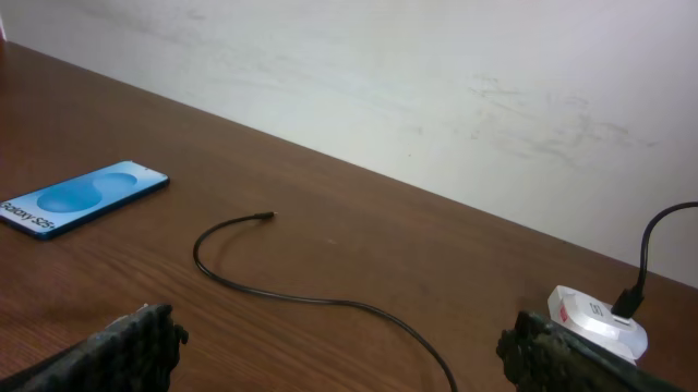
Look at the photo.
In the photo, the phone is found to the left of the gripper.
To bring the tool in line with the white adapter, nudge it right.
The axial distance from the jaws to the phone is 241 millimeters.
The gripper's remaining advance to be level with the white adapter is 183 millimeters.
